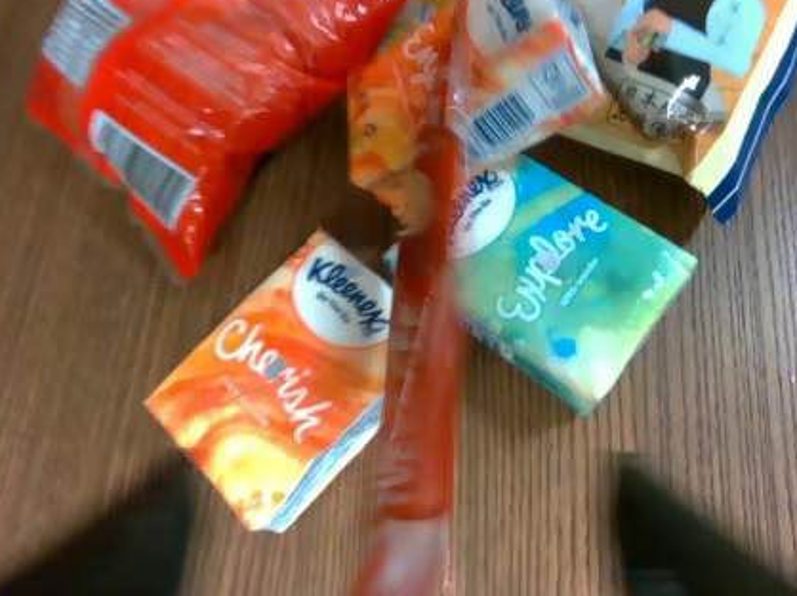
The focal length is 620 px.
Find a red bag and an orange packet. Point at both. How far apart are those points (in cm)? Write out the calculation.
Red bag: at (227, 8), depth ≈ 19.9 cm
Orange packet: at (265, 404), depth ≈ 17.4 cm
Difference across the image ≈ 12.3 cm
Depth difference = 19.9 - 17.4 = 2.5 cm
Total distance = √(difference across the image² + depth difference²) = √(12.3² + 2.5²) = 12.6 cm
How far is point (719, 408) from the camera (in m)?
0.183
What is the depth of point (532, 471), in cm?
18.3
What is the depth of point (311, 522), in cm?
18.7
